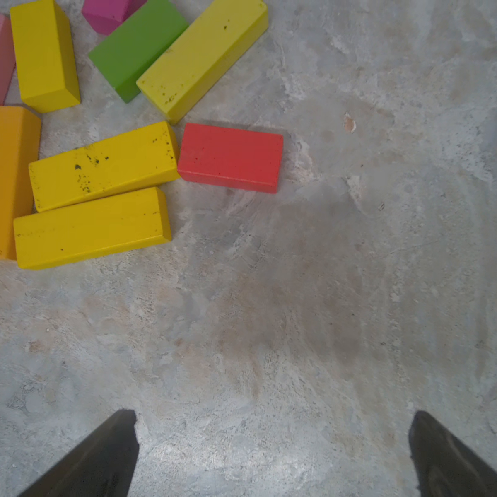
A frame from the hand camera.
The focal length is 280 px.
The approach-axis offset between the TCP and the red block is 11.3 centimeters.
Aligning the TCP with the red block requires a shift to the left.
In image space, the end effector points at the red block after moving up.
